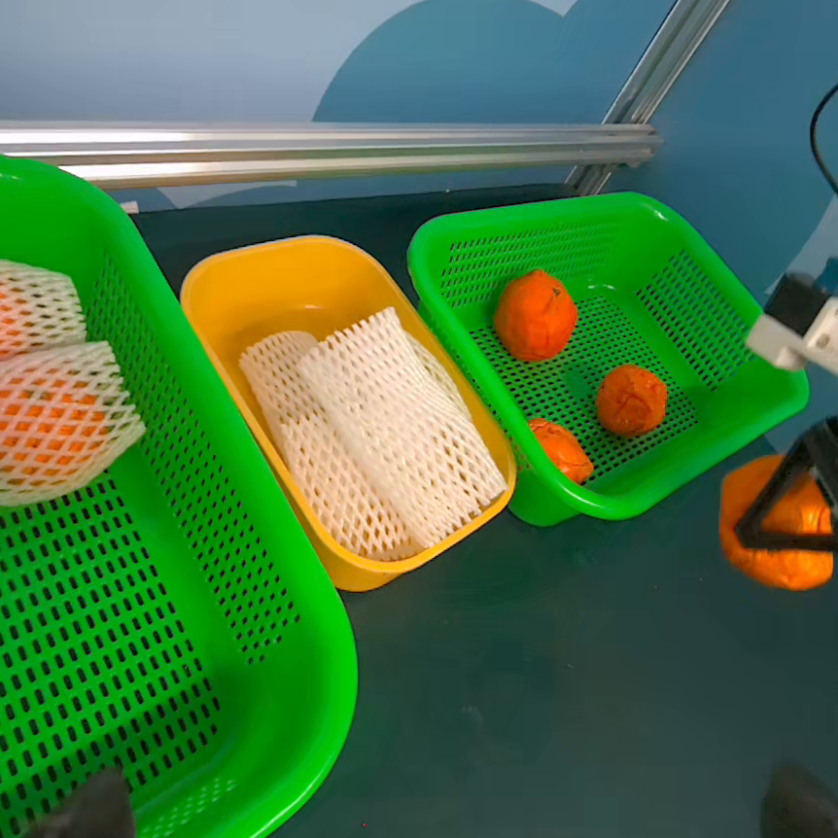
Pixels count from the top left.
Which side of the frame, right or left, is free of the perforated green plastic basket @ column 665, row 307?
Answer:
Left
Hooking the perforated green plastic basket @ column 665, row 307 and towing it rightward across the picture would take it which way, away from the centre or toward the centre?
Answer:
Away from the centre
